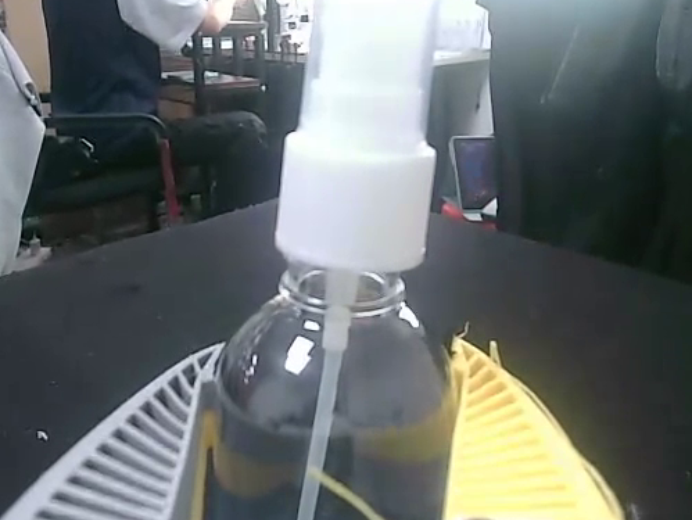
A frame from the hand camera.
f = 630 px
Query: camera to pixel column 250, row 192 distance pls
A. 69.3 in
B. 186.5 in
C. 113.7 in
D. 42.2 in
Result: A
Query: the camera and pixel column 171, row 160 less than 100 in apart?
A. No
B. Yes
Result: B
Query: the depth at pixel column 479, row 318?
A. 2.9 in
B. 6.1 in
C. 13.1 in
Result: C
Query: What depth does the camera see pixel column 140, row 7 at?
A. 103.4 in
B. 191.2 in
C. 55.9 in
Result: C
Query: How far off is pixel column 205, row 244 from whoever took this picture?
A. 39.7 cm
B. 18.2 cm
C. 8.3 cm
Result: A
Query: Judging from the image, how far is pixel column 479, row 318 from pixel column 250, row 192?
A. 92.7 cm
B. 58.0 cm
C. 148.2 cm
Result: C
